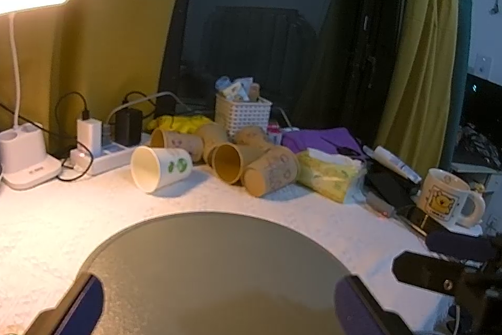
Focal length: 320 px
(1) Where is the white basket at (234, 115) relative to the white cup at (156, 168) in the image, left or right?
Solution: Right.
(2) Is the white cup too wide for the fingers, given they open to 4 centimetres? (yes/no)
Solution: Yes.
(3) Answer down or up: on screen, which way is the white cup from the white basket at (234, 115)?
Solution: Down.
